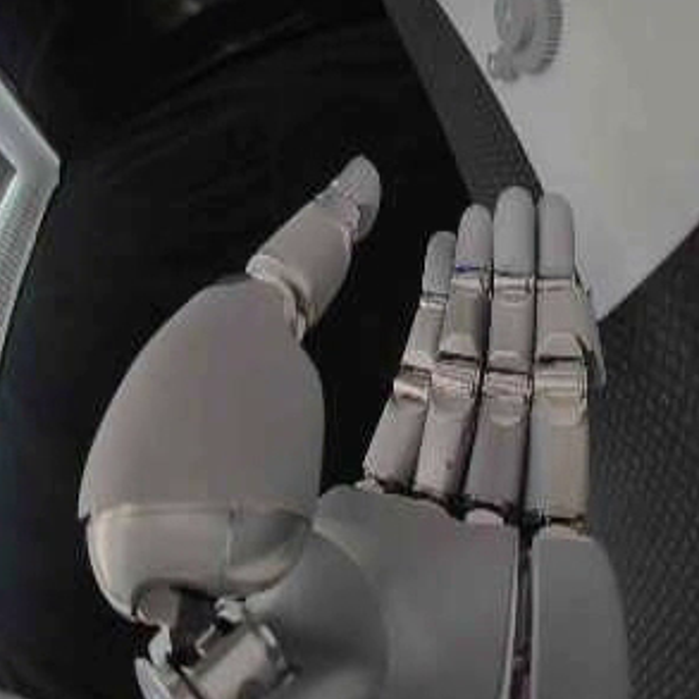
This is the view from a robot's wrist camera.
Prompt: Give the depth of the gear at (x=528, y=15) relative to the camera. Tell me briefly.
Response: Roughly 0.124 metres.

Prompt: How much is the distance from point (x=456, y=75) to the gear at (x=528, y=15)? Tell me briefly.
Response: approx 0.175 metres

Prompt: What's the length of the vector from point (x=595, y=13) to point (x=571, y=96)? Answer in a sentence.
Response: It comes to 0.043 metres.

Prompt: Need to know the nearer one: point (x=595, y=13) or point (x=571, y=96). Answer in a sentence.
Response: Point (x=595, y=13) is nearer.

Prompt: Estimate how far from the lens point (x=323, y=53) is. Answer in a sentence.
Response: Its depth is about 0.986 metres.

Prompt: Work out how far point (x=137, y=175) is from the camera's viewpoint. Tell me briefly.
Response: 0.975 metres from the camera.

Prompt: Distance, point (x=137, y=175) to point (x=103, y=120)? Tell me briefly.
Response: approx 0.301 metres

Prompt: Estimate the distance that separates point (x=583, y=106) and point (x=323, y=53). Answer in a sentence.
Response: It's about 1.166 metres.

